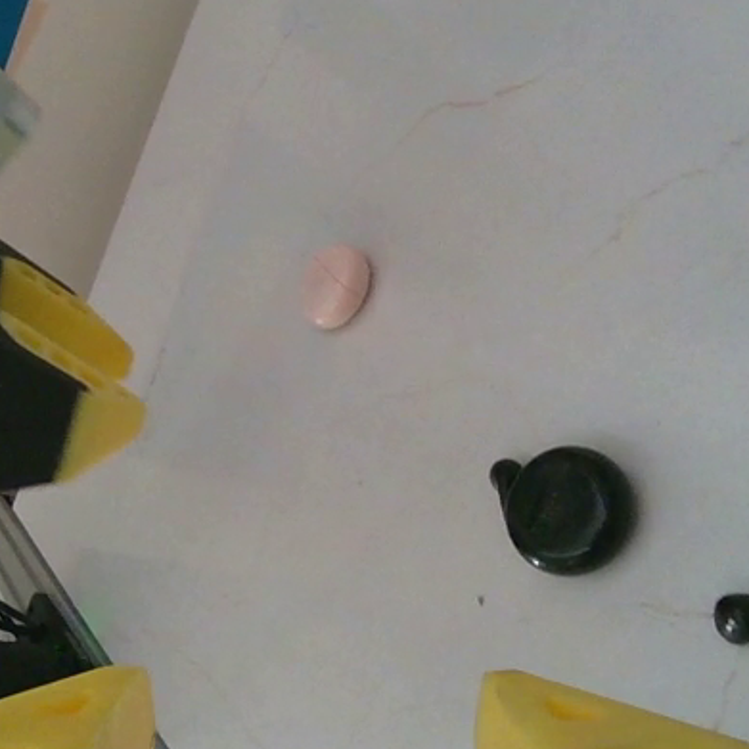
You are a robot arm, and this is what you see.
Q1. Determine if the black case at x=567, y=508 sits right or left of the loose earbud in the picture.
A1. Left

Q2. Does moving the gripper forward 0.4 meters result in the fingertips stopping short of the black case at x=567, y=508?
A2. No

